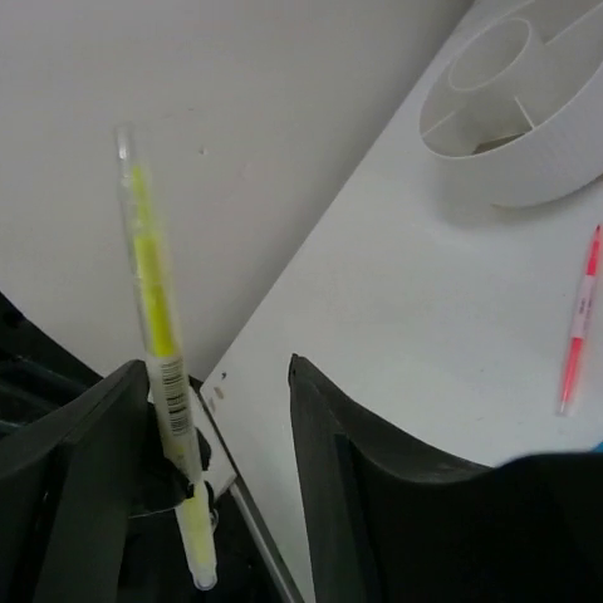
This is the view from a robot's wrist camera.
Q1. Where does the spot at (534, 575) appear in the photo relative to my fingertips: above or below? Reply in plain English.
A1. In the photo, the spot at (534, 575) is below the fingertips.

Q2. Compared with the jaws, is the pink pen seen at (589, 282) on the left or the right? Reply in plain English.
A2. Right, that's it.

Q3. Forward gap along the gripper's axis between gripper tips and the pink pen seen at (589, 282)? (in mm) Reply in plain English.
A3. The pink pen seen at (589, 282): 154 millimetres.

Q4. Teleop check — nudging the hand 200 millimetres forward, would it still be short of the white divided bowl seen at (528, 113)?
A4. Yes

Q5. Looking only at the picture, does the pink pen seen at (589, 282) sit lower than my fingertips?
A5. No.

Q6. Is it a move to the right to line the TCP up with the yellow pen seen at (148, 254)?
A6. No

